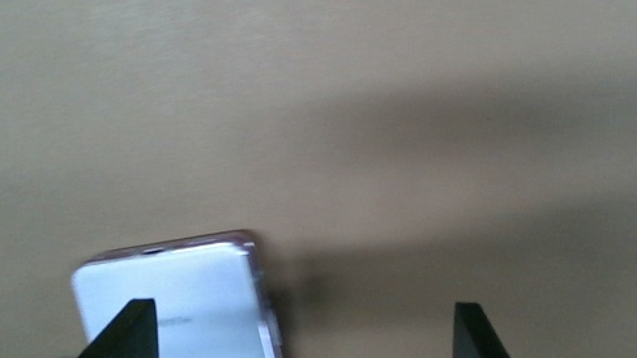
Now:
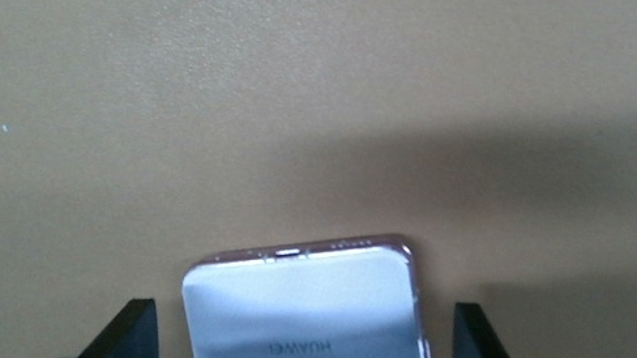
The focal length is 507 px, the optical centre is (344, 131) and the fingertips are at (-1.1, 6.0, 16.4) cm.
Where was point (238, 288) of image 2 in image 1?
[115, 280]
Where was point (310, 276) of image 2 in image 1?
[168, 268]
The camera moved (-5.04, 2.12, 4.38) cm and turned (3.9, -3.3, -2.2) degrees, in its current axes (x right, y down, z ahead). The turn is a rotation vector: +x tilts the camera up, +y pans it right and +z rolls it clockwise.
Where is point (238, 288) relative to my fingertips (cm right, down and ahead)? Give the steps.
Same point in image 1: (115, 280)
Lens distortion: small
Without the rotation = (115, 280) rotated by (-3.9, 3.3, 2.2) degrees = (139, 306)
Shift in x = 139 - 238 = -99 px
Pixels from centre = 139 - 344 = -205 px
Depth = (focal length × move right - pixels from centre × move ahead) / shift = (507 × (-5.04) - (-205) × 4.38) / (-99) = (-2555.28 - (-897.9)) / (-99) = -1657.38 / (-99) = 16.7 cm
Right of the camera = (x - centre x) × depth / focal length = (238 - 344) × 16.7 / 507 = -3.5 cm
Down from the camera = (y - centre y) × depth / focal length = (288 - 131) × 16.7 / 507 = 5.2 cm
Offset = (right, down, depth) - fingertips = (-3.5, 5.2, 16.7) - (-1.1, 6.0, 16.4) = (-2.4, -0.8, 0.3) cm
Between the fingers? maybe
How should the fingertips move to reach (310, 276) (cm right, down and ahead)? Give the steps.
Same point in image 1: (168, 268)
Lens distortion: small
Without the rotation = (168, 268) rotated by (-3.9, 3.3, 2.2) degrees = (191, 296)
Shift in x = 191 - 310 = -119 px
Pixels from centre = 191 - 344 = -153 px
Depth = (focal length × move right - pixels from centre × move ahead) / shift = (507 × (-5.04) - (-153) × 4.38) / (-119) = (-2555.28 - (-670.14)) / (-119) = -1885.14 / (-119) = 15.8 cm
Right of the camera = (x - centre x) × depth / focal length = (310 - 344) × 15.8 / 507 = -1.1 cm
Down from the camera = (y - centre y) × depth / focal length = (276 - 131) × 15.8 / 507 = 4.5 cm
Offset = (right, down, depth) - fingertips = (-1.1, 4.5, 15.8) - (-1.1, 6.0, 16.4) = (0.0, -1.5, -0.6) cm
Between the fingers? maybe
